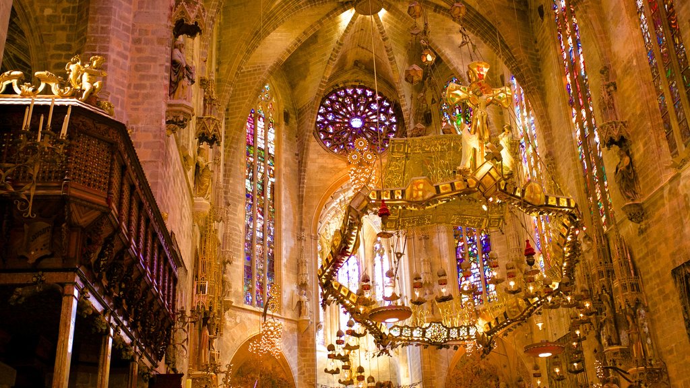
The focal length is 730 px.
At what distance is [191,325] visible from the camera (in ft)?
47.5

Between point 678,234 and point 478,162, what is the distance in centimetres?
512

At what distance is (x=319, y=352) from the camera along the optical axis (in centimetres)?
2391

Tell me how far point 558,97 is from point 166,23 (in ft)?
37.2

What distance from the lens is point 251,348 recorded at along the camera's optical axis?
822 inches

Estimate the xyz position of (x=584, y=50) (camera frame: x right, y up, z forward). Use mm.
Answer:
(5712, 3430, 17297)

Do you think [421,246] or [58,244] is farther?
[421,246]

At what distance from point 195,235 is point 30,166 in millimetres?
9713

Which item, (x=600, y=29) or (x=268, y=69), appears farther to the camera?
(x=268, y=69)

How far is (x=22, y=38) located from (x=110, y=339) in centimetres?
806

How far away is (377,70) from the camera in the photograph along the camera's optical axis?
86.9 feet

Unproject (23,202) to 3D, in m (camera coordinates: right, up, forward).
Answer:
(-2.77, -0.07, 6.24)

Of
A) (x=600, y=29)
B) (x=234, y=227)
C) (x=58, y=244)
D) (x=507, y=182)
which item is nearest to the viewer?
(x=58, y=244)

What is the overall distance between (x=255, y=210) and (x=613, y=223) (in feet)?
37.6

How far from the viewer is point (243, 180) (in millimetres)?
22594

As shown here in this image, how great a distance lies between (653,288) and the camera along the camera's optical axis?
14008 mm

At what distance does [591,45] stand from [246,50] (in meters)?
9.19

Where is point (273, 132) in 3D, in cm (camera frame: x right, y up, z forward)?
(-243, 211, 2480)

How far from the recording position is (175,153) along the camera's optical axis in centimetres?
1225

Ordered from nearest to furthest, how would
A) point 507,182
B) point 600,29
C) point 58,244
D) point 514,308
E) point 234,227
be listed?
point 58,244 < point 507,182 < point 514,308 < point 600,29 < point 234,227

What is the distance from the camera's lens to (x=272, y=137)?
24688mm

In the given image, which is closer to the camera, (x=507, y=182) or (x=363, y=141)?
(x=507, y=182)

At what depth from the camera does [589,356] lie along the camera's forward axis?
650 inches
